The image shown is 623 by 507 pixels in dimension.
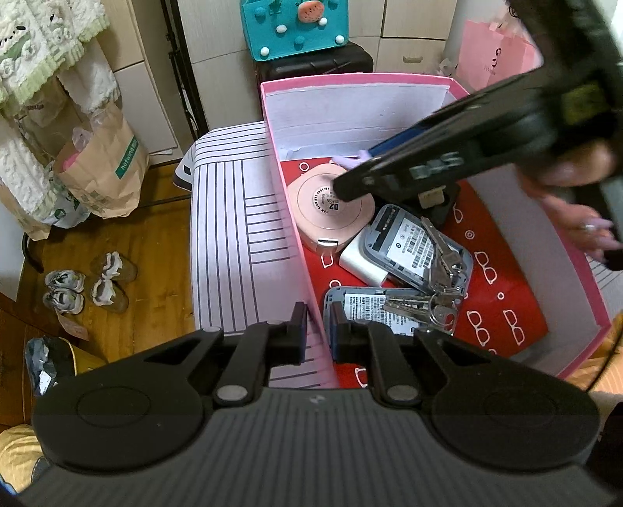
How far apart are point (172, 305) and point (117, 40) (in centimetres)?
98.8

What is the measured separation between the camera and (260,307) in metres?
0.242

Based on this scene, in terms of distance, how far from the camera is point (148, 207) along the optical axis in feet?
3.674

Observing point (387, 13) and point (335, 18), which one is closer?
point (335, 18)

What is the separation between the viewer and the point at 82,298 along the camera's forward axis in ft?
2.856

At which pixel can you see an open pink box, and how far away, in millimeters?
(389, 80), 252 millimeters

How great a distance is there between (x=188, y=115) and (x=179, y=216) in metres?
0.421

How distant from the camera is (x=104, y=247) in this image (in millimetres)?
1017

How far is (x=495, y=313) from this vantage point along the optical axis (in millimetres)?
213

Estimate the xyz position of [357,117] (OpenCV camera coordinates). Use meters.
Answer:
(0.045, -0.129, 0.285)

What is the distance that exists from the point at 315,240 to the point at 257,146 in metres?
0.166

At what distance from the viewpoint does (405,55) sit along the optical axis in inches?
39.99

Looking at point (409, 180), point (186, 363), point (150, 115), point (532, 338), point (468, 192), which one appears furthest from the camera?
point (150, 115)

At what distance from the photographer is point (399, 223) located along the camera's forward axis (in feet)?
0.792

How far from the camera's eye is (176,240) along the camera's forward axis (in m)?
1.046

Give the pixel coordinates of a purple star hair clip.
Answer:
(352, 161)

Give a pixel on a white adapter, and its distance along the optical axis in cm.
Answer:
(362, 265), 23.3 cm

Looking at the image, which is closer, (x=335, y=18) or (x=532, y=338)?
(x=532, y=338)

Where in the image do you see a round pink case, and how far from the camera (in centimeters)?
(331, 211), 24.9 centimeters

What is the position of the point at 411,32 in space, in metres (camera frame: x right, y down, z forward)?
(0.393, -0.848, 0.913)

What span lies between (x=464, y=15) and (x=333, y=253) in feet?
4.131

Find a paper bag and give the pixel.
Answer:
[101, 168]
